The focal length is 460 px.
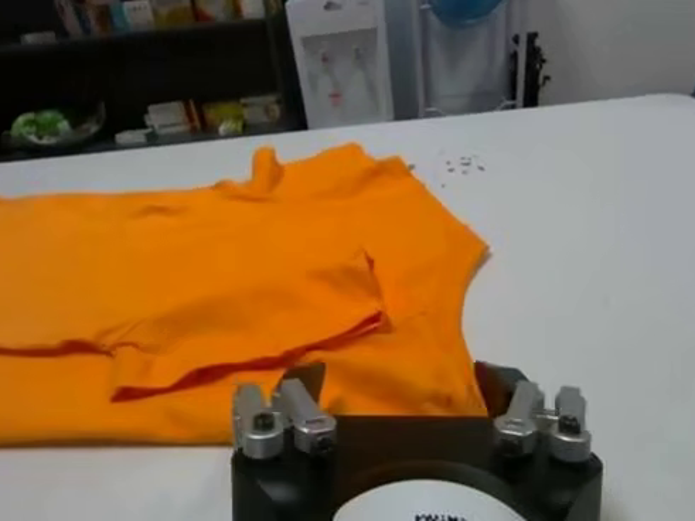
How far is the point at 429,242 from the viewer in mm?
342

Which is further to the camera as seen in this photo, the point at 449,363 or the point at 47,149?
the point at 47,149

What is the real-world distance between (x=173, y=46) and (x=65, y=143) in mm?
556

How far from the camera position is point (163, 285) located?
353 mm

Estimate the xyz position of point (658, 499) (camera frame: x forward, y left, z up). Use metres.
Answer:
(0.172, -0.122, -0.094)

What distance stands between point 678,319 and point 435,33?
1.772 meters

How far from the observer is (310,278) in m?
0.323

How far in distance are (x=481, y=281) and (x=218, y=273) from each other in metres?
0.192

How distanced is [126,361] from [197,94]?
6.137 feet

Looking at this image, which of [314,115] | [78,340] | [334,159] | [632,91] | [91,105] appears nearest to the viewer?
[78,340]

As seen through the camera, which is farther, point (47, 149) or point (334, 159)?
point (47, 149)

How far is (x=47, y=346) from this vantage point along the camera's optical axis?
31.0 centimetres

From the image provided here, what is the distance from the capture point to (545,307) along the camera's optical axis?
0.886 ft

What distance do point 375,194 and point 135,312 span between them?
21.8cm

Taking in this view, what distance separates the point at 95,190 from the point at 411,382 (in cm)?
46.3

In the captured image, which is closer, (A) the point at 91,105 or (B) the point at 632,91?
(B) the point at 632,91

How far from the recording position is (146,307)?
331 mm

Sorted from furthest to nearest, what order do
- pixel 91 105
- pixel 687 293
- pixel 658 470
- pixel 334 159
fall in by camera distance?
pixel 91 105, pixel 334 159, pixel 687 293, pixel 658 470

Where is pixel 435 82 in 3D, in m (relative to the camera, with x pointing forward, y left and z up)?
(1.852, -0.357, 0.717)

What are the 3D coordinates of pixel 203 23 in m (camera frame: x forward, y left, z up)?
(1.592, 0.483, 0.798)

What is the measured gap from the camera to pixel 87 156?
0.651 m

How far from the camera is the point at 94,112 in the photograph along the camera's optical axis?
198.4cm

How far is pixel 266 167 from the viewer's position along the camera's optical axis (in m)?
0.470
